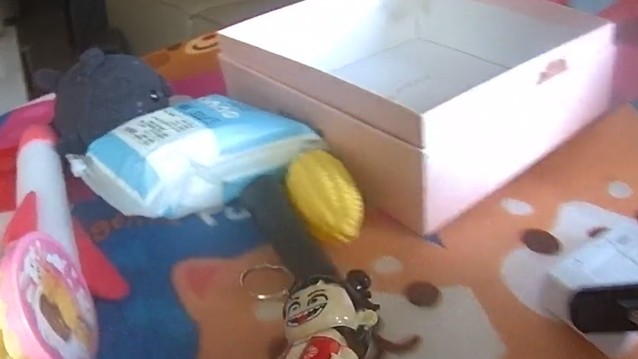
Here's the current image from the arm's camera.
1. which direction does the pink box at [436, 85] need to be dragged to reach the yellow toy corn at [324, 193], right or left?
left
2. What horizontal direction, left or right, takes the pink box at [436, 85] to the dark plush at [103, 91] in this picture?
left
3. Quick check: is the yellow toy corn less than 1.8 cm wide?
no
